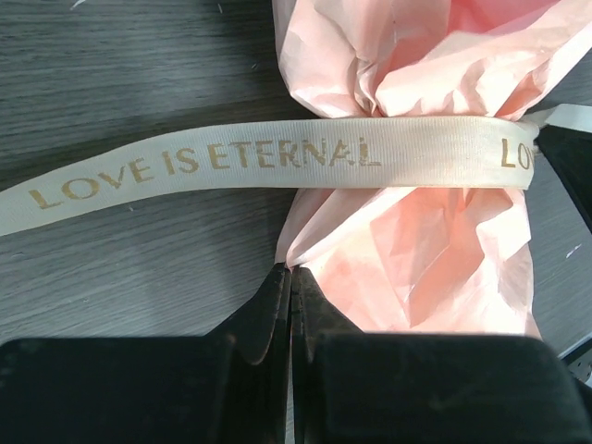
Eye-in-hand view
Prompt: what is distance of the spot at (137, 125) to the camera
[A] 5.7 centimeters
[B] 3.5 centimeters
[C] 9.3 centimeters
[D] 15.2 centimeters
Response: D

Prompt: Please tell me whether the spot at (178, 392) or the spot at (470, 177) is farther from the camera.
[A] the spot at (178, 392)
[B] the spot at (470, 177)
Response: B

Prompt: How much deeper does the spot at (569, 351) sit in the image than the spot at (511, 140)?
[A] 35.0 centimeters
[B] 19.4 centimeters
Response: A

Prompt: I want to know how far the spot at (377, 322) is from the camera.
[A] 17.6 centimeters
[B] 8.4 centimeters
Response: A

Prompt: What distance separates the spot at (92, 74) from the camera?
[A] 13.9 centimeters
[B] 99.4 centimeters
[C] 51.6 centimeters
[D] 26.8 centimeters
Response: A

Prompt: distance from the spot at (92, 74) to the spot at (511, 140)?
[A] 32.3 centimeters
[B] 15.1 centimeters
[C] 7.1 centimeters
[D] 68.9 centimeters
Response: B

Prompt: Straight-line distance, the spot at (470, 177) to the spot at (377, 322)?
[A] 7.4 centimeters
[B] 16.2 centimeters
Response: A

